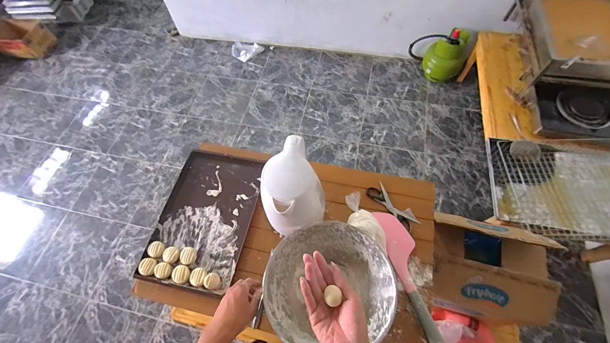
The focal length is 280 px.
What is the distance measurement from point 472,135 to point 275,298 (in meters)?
1.559

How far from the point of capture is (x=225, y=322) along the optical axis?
0.487m

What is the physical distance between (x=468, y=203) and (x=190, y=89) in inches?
75.91

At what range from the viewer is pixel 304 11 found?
193.3 cm

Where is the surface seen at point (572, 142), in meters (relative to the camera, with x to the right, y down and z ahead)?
(1.154, -0.127, 1.203)

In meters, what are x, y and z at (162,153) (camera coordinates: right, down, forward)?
(-0.900, -0.112, 1.761)

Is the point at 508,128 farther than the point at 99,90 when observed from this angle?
No

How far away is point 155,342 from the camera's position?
125.8 cm

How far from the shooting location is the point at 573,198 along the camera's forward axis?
1.071m

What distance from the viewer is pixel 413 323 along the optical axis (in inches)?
23.53

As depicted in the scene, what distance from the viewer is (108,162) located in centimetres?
172.5

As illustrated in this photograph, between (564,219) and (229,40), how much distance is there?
7.645ft

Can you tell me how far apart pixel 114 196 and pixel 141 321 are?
2.433 ft

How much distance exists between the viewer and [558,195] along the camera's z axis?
3.621 ft

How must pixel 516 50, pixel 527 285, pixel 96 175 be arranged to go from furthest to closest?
pixel 96 175 > pixel 516 50 > pixel 527 285

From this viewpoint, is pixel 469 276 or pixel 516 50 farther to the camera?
pixel 516 50

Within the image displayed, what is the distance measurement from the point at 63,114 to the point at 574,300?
3155mm

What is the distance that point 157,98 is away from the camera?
77.52 inches

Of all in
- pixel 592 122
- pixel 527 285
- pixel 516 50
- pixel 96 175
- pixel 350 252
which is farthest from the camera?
pixel 96 175

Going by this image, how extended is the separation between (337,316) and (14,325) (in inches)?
69.86

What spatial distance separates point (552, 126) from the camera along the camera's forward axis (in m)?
1.228

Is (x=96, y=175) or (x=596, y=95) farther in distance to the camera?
(x=96, y=175)

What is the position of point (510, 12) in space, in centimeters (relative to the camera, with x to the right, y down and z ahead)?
(110.6, -85.7, 150.3)
